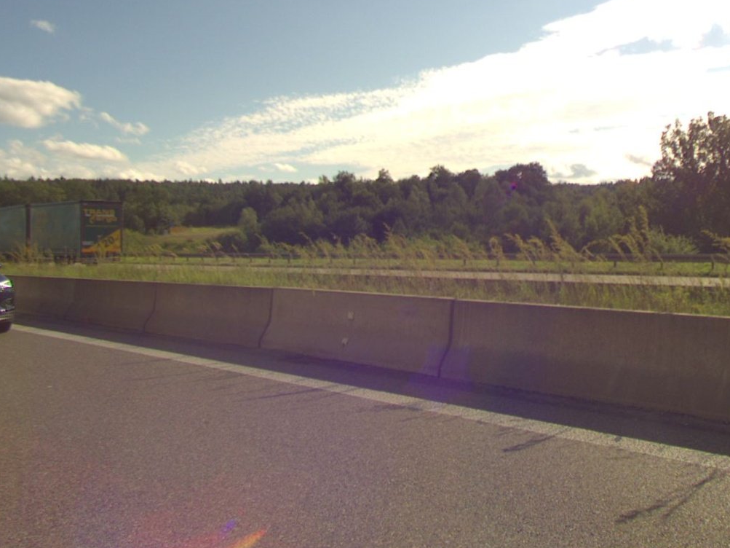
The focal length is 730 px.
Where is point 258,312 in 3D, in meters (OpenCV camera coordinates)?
(-1.52, 0.53, 10.96)

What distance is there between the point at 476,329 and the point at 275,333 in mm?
3573

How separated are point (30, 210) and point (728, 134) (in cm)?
5535

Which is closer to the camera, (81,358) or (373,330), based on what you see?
(373,330)

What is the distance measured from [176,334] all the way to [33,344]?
208cm

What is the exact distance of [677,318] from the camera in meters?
6.17

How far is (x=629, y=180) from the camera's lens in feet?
220

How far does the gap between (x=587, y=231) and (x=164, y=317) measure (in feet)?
211

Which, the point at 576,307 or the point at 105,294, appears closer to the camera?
the point at 576,307

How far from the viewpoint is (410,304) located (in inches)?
340

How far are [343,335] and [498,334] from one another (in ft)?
7.95

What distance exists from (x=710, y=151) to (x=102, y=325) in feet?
201

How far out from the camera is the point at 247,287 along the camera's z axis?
11251 millimetres

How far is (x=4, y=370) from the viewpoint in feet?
31.5

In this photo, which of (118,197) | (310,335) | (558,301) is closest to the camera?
(558,301)

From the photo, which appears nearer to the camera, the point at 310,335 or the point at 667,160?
the point at 310,335

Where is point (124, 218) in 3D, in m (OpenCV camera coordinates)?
(-13.96, -3.22, 45.08)

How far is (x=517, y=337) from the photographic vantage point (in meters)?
7.44

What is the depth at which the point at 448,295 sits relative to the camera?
9031 millimetres

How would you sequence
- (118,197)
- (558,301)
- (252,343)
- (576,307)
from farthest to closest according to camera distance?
(118,197) → (252,343) → (558,301) → (576,307)

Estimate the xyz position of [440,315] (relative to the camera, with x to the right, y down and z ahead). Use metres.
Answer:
(0.88, 0.47, 8.30)

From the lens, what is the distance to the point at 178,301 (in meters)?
12.8

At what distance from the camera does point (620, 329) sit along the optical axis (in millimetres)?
6573
